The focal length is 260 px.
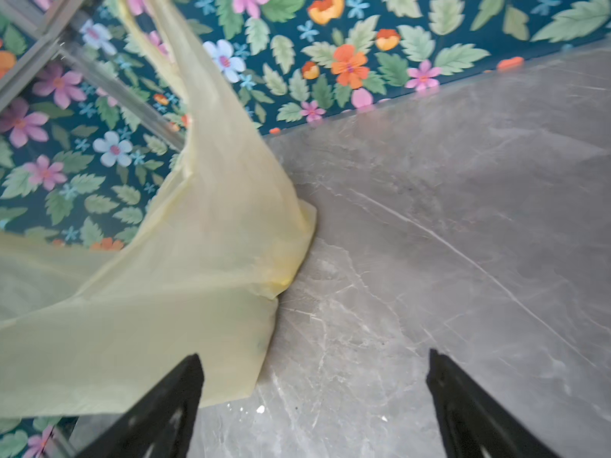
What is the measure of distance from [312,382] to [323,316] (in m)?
0.08

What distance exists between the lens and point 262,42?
0.48m

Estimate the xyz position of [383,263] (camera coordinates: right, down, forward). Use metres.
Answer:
(0.113, 0.047, 0.370)

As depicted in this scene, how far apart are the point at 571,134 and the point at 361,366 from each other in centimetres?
37.8

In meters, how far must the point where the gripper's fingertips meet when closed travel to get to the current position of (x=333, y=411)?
0.28

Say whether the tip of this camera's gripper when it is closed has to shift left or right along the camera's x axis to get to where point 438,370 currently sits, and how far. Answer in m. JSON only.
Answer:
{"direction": "right", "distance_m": 0.050}

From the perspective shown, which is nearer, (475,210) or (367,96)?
(475,210)

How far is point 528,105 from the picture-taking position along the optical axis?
0.36 m

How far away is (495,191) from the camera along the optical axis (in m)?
0.33

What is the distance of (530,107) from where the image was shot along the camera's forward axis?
0.35 m

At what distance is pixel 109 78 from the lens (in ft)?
2.18

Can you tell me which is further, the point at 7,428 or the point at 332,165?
the point at 7,428

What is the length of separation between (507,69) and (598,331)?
36.6 centimetres

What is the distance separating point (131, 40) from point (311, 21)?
42.4cm

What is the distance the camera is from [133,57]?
60.3 centimetres

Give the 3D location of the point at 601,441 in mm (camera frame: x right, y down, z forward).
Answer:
(243, 164, 211)

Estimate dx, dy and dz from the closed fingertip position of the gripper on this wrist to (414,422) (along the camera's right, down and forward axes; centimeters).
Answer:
(11.5, 14.6, 18.3)

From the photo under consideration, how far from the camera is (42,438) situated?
602mm

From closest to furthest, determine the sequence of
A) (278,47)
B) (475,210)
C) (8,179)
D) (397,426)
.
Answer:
(397,426)
(475,210)
(278,47)
(8,179)

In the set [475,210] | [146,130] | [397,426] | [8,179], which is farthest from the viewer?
[146,130]

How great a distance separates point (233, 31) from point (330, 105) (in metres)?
0.23

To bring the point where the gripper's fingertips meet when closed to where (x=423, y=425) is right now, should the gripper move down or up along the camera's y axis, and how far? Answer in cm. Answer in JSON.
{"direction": "down", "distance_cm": 14.5}

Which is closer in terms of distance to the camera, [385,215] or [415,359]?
[415,359]

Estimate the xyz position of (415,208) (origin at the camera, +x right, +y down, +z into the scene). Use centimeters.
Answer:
(16.4, -2.9, 38.0)

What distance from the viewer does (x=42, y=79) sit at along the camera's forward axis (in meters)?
0.58

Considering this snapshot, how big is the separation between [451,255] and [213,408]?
417 millimetres

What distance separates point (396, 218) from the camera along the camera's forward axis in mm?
389
